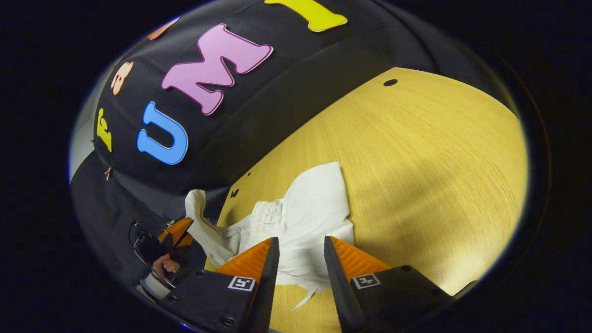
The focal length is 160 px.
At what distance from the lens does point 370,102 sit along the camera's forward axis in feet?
1.285

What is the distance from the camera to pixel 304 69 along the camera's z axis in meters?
0.442

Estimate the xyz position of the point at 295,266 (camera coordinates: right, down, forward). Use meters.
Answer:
(0.000, 0.190, 0.209)

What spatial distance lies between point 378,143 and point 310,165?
0.196m

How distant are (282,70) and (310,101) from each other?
17.8cm

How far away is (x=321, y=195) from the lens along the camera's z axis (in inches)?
10.22

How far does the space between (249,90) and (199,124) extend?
24.6cm

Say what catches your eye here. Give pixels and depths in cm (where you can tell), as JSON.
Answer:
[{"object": "yellow table", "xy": [419, 154], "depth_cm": 19.4}, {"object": "gathered waistband", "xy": [267, 214]}]

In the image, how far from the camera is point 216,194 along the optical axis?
79.0 cm

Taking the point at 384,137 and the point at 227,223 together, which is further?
the point at 227,223

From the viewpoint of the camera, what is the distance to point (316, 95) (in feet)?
1.736

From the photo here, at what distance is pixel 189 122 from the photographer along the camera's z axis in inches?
18.69

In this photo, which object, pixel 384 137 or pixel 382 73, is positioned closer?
pixel 384 137

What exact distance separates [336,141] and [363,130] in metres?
0.083

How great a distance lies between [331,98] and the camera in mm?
549

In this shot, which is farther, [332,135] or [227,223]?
[227,223]

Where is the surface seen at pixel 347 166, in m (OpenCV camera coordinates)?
(0.108, 0.000, 0.313)

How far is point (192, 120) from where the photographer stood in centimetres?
47.5
